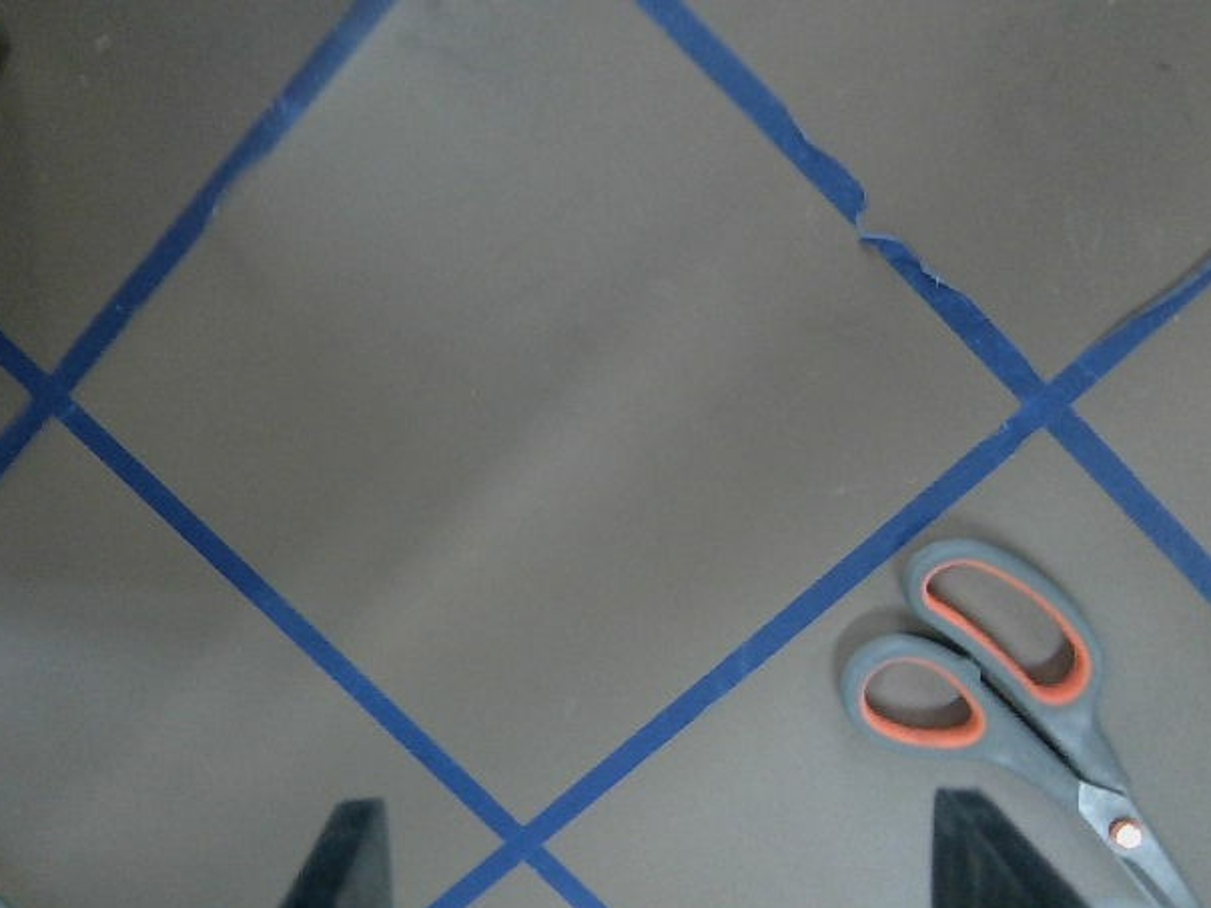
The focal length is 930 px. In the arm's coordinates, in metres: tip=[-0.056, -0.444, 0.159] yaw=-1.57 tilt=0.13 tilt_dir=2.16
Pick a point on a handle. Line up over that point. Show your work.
Handle: pixel (1059, 706)
Spot straight below the gripper: (674, 570)
Error right in the picture ≈ 0.125 m
Error up in the picture ≈ -0.043 m
Picture right, in the arm's axes = (cos(yaw), sin(yaw)) = (cos(-1.57), sin(-1.57)) = (0.001, -1.000)
Picture up, in the arm's axes = (-sin(yaw), cos(yaw)) = (1.000, 0.001)
Move = error right · picture right + error up · picture up = 0.125 · (0.001, -1.000) + (-0.043) · (1.000, 0.001) = (-0.043, -0.125) m
Target = tip + move = (-0.056, -0.444) + (-0.043, -0.125) = (-0.099, -0.569) m
Length of the move = √((-0.043)² + (-0.125)²) = 0.132 m
Lined up already (within 0.02 m)? 0.132 ≥ 0.02, so no
